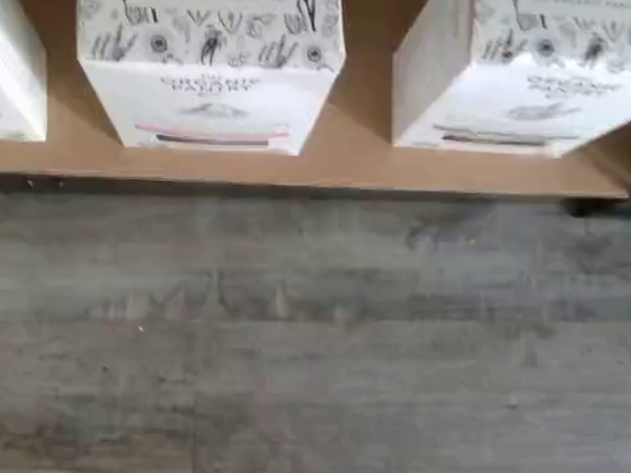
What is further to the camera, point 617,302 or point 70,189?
point 617,302

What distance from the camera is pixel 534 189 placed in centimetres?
57.0

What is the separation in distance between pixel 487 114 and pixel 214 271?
0.244 meters

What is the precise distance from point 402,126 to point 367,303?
152 mm

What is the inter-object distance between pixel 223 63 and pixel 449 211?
312mm

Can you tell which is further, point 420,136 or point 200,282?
point 200,282

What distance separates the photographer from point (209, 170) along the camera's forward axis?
542mm

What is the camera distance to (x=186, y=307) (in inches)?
23.40

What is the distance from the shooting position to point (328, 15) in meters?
0.369

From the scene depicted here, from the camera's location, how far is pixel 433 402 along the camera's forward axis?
608mm

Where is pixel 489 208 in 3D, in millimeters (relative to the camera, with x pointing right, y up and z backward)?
(140, 22, -638)

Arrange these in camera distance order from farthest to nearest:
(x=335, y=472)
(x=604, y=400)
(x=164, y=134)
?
(x=604, y=400)
(x=335, y=472)
(x=164, y=134)

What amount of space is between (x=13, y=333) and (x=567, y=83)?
1.360ft

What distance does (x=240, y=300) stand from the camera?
0.601m

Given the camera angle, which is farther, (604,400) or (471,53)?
(604,400)

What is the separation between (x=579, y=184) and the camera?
0.572 metres

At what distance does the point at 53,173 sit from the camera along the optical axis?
530 mm

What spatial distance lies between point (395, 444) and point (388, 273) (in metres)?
0.131

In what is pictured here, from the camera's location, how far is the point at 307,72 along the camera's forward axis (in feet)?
1.223

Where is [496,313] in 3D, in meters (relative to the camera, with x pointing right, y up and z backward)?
(0.143, -0.061, -0.626)

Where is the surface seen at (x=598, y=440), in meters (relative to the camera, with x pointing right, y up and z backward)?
(0.221, -0.160, -0.623)

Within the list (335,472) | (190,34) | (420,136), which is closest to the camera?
(190,34)

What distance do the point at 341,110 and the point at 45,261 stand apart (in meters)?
0.246
